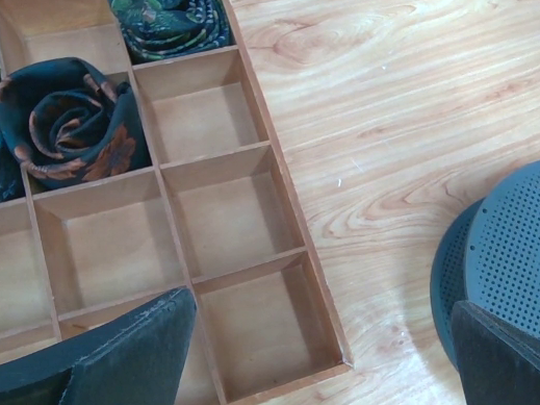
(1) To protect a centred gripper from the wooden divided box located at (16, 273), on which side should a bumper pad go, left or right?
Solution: left
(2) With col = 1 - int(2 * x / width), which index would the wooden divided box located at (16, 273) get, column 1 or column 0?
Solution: column 1
